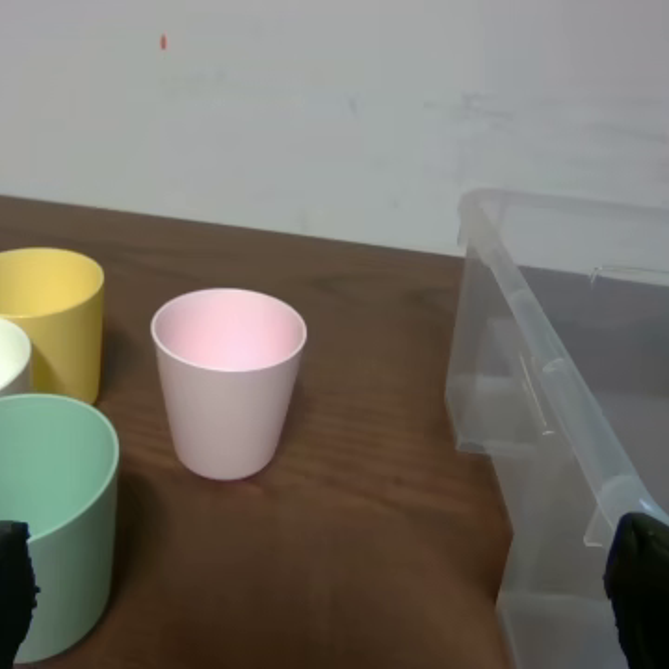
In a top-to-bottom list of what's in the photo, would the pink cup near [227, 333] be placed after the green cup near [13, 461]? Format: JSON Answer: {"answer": "no"}
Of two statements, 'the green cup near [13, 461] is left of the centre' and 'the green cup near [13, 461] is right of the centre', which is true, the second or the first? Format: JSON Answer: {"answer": "the first"}
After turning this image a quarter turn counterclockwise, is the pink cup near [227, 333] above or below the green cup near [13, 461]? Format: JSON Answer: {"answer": "above"}
